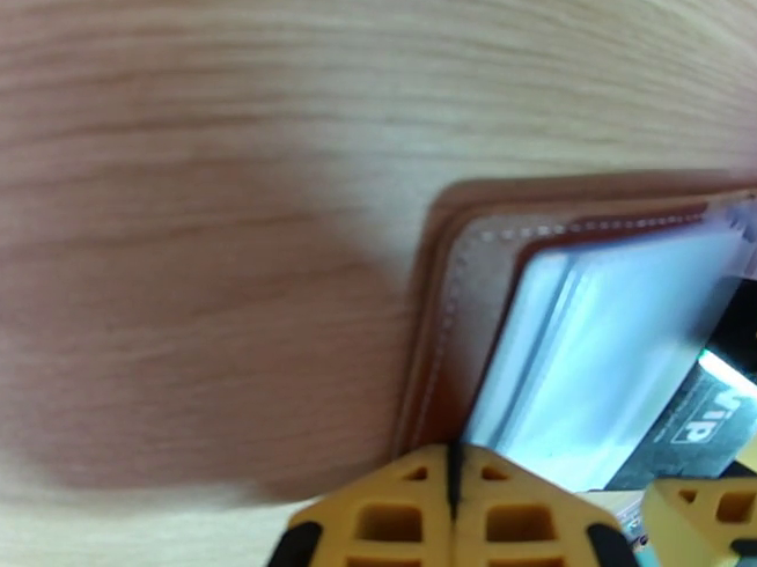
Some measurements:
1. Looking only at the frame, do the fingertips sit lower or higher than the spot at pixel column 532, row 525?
higher
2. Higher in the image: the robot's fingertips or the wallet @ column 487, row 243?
the wallet @ column 487, row 243
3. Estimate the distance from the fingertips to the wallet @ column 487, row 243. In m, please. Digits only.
0.052
